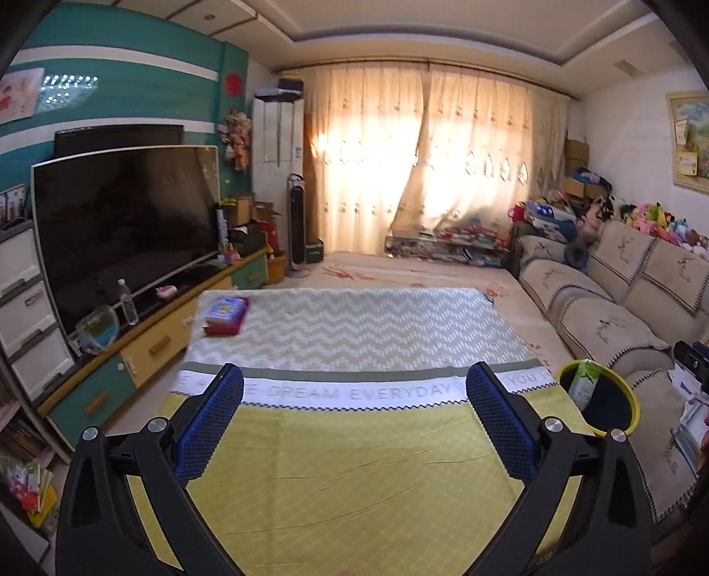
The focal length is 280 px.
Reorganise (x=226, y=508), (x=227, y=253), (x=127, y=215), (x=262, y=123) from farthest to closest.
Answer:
(x=262, y=123)
(x=227, y=253)
(x=127, y=215)
(x=226, y=508)

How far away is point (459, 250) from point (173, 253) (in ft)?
8.18

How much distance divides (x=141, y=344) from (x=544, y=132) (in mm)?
3841

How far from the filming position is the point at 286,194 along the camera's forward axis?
2.50m

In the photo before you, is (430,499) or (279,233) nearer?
(430,499)

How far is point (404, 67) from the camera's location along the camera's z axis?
7.142ft

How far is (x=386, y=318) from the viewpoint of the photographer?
1.719ft

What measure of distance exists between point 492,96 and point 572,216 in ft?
4.84

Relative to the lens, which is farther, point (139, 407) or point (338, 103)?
point (338, 103)

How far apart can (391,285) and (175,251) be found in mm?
1580

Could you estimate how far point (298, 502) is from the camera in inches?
7.88

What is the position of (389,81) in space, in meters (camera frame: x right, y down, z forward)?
(0.381, -2.178, 2.288)

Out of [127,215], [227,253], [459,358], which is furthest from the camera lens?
[227,253]

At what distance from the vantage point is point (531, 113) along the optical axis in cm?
204.0

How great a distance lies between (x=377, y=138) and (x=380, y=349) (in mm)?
2734

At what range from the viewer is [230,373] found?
95mm

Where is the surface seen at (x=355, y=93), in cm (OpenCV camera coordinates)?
(1.4, -208.7, 240.5)

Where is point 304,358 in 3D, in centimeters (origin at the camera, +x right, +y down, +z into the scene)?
(-7.7, 10.9, 40.9)

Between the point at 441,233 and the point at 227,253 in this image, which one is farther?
the point at 441,233

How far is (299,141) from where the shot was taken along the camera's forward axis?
94.78 inches

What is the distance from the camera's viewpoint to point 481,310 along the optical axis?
535mm

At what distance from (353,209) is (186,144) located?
6.072 ft

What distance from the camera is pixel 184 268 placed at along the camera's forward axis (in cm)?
165.1
